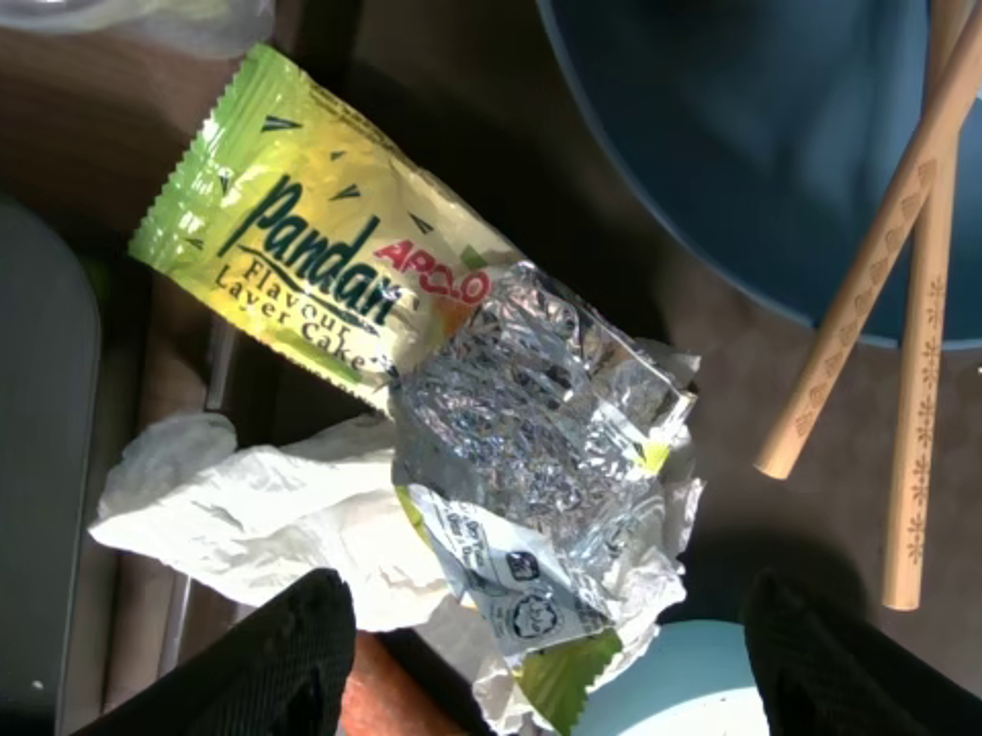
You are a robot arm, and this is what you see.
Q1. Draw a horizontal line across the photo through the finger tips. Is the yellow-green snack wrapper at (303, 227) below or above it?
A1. above

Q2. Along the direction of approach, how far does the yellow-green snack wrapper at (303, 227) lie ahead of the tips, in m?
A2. 0.074 m

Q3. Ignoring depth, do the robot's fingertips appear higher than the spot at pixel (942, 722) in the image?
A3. yes

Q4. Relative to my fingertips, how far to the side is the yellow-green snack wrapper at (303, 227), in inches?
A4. left by 2.1 in

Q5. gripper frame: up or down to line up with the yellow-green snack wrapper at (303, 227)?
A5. up

